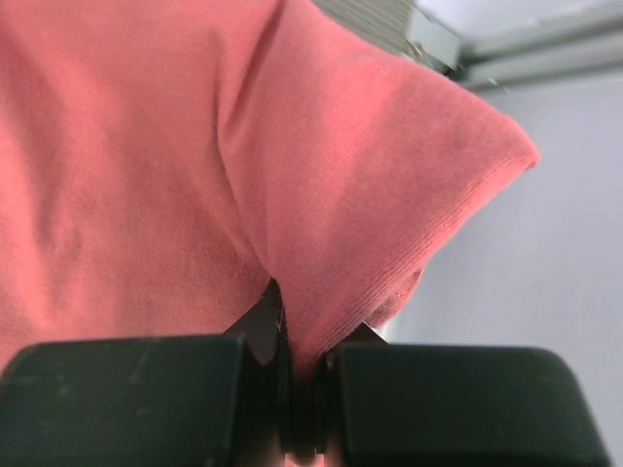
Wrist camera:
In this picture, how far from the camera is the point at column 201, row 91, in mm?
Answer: The depth is 143 millimetres.
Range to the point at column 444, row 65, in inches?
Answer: Close to 10.5 inches.
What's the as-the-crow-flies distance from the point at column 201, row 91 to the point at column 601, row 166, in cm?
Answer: My estimate is 21.8 centimetres.
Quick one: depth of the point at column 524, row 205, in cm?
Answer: The point at column 524, row 205 sits about 24.7 centimetres away.
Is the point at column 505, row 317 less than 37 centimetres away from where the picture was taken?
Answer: Yes
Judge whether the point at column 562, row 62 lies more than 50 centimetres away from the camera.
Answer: No
